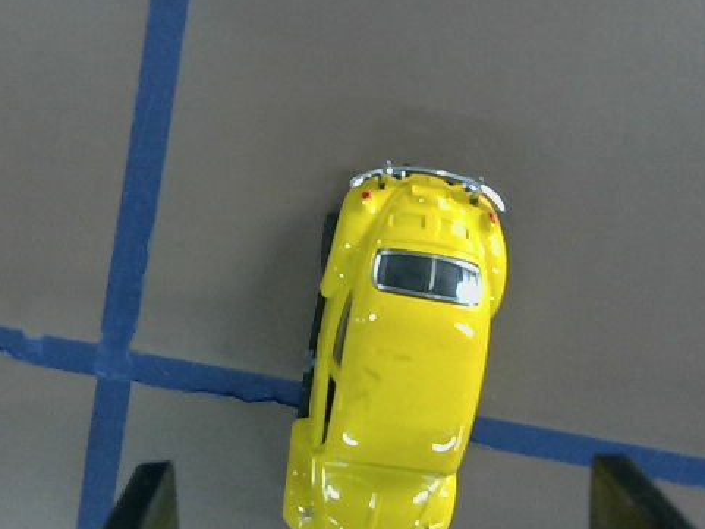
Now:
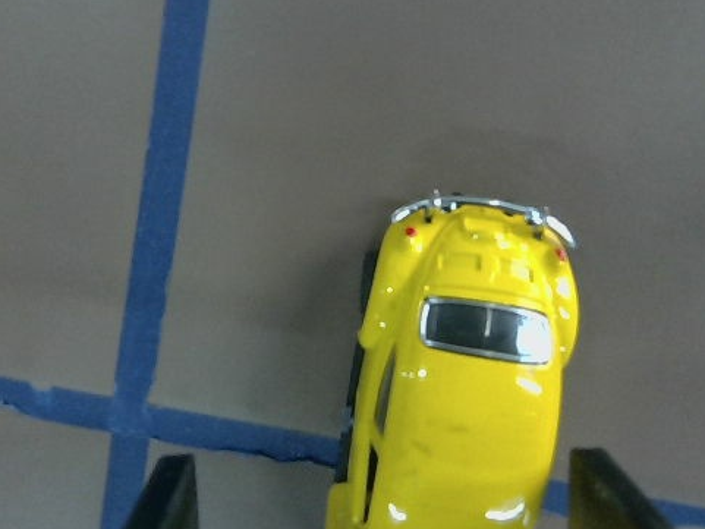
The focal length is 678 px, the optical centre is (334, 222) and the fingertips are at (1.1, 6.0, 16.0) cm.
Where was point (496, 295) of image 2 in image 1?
[437, 248]
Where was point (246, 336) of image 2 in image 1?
[219, 290]
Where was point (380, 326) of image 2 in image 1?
[339, 276]
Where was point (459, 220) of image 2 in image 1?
[408, 186]
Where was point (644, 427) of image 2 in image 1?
[561, 369]
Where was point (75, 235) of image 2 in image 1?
[66, 198]
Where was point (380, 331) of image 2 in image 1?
[339, 281]
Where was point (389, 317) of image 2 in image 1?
[346, 268]
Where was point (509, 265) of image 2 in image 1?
[449, 225]
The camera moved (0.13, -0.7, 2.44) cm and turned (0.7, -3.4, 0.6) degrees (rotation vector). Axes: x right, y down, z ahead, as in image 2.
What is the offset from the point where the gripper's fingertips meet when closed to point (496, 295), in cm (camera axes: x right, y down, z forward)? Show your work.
In image 1: (437, 248)
Lens distortion: small
Corrected for the turn = (437, 248) rotated by (-0.7, 3.4, -0.6) degrees = (479, 255)
Parallax in y = 255 - 295 = -40 px
Pixels from centre = 255 - 222 = 33 px
Depth = (focal length · move down - pixels from centre · move ahead) / parallax = (678 · (-0.7) - 33 · 2.44) / (-40) = (-474.6 - 80.52) / (-40) = -555.12 / (-40) = 13.9 cm
Right of the camera = (x - centre x) · depth / focal length = (496 - 334) · 13.9 / 678 = 3.3 cm
Down from the camera = (y - centre y) · depth / focal length = (295 - 222) · 13.9 / 678 = 1.5 cm
From the fingertips = (right, down, depth) - fingertips = (3.3, 1.5, 13.9) - (1.1, 6.0, 16.0) = (2.2, -4.5, -2.1) cm
Would closing now pinch that exact spot? no
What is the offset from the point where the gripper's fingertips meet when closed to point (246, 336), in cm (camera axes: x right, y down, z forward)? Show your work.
In image 1: (219, 290)
Lens distortion: small
Corrected for the turn = (219, 290) rotated by (-0.7, 3.4, -0.6) degrees = (261, 299)
Parallax in y = 299 - 336 = -37 px
Pixels from centre = 299 - 222 = 77 px
Depth = (focal length · move down - pixels from centre · move ahead) / parallax = (678 · (-0.7) - 77 · 2.44) / (-37) = (-474.6 - 187.88) / (-37) = -662.48 / (-37) = 17.9 cm
Right of the camera = (x - centre x) · depth / focal length = (246 - 334) · 17.9 / 678 = -2.3 cm
Down from the camera = (y - centre y) · depth / focal length = (336 - 222) · 17.9 / 678 = 3.0 cm
From the fingertips = (right, down, depth) - fingertips = (-2.3, 3.0, 17.9) - (1.1, 6.0, 16.0) = (-3.4, -3.0, 1.9) cm
Would closing now pinch that exact spot? no
